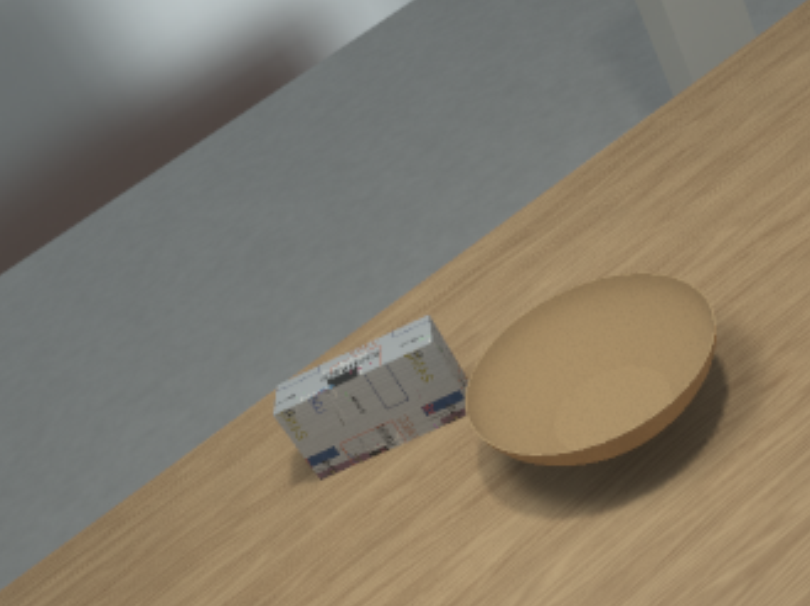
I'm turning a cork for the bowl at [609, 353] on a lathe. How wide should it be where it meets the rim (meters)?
0.23

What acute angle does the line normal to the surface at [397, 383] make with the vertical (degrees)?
90

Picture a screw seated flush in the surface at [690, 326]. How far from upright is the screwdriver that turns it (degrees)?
47

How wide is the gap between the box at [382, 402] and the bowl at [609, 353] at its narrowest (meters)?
0.04

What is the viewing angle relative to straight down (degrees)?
63

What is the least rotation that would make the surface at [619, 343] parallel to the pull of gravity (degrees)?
54

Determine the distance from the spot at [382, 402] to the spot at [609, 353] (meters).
0.23

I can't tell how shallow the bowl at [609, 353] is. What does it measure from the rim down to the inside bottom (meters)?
0.06

